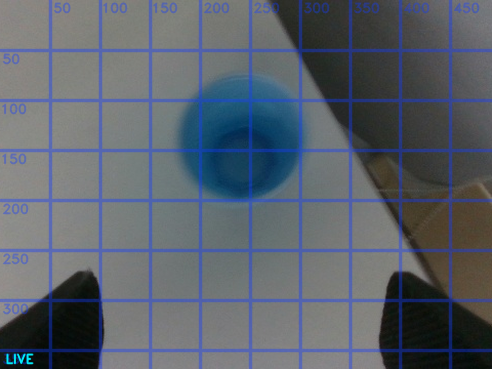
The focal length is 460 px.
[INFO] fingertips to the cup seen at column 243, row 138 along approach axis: 8.2 inches
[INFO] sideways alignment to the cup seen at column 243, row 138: Right: 0.5 inches
